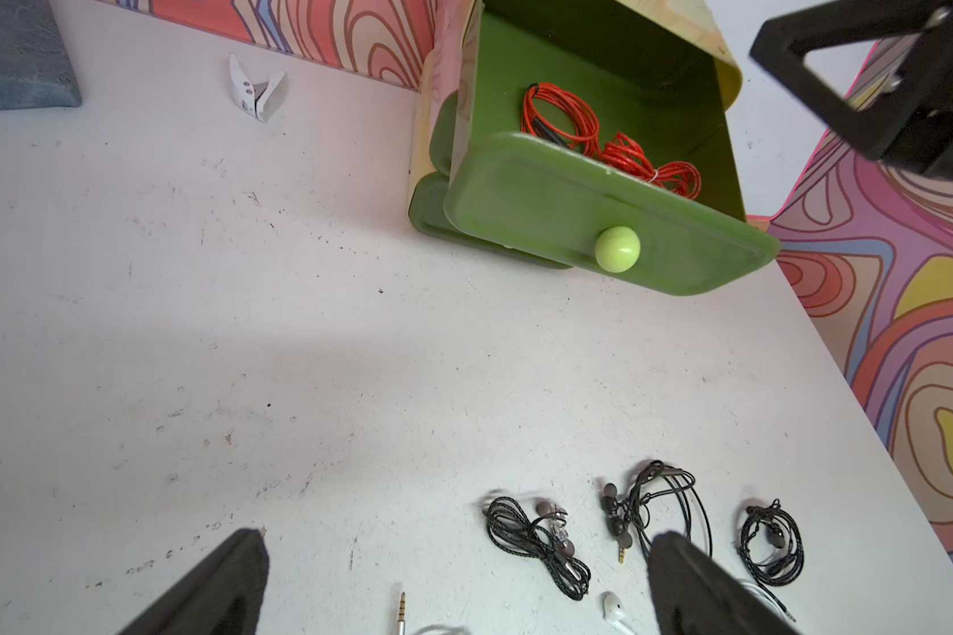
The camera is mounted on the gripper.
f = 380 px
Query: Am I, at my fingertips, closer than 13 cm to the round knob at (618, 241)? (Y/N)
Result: N
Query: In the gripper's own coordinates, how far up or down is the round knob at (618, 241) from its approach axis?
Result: up 3.7 cm
